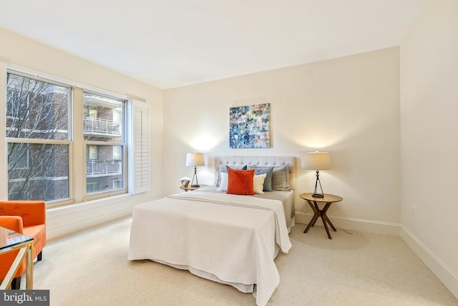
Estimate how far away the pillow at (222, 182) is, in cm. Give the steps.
Opposite edges: (224, 172), (221, 191)
Actual size ≈ 30.5 cm
Size in the image = √((224 - 221)² + (191 - 172)²) = 19 px
Focal length ≈ 200 px
Distance from the camera = focal length · actual size / size in the image = 200 · 30.5 / 19 = 321.1 cm
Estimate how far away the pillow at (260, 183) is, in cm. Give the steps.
Opposite edges: (259, 174), (258, 194)
Actual size ≈ 29.6 cm
Size in the image = √((259 - 258)² + (194 - 174)²) = 20 px
Distance from the camera = focal length · actual size / size in the image = 200 · 29.6 / 20 = 296.0 cm
